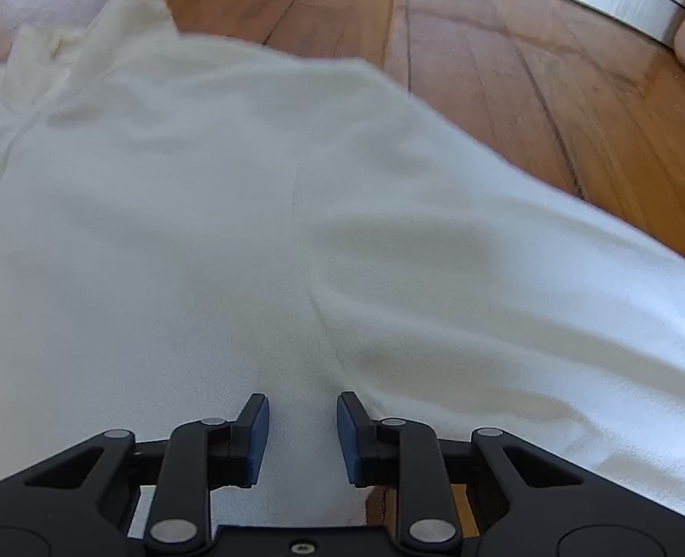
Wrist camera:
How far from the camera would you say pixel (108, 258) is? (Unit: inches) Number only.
7.4
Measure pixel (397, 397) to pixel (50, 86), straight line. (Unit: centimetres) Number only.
32.6
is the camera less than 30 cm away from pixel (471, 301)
yes
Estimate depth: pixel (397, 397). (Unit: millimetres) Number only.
168
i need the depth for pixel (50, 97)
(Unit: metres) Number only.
0.250
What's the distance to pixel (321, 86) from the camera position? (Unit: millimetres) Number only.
287
